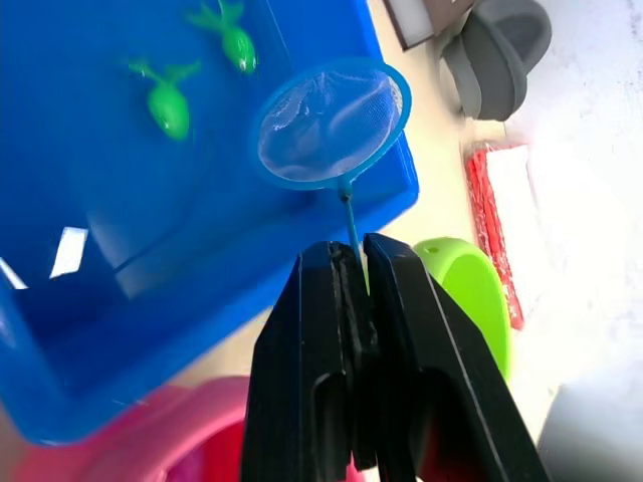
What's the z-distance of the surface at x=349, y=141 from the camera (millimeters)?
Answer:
175 millimeters from the camera.
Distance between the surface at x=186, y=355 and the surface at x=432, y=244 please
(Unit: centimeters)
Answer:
About 16.2 centimeters.
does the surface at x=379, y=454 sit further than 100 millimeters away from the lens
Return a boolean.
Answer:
false
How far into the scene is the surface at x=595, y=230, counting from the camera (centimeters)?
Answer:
Maybe 64.2 centimeters.
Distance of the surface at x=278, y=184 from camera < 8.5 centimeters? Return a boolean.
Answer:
false
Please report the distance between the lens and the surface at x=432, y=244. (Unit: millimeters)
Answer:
That's 239 millimeters.
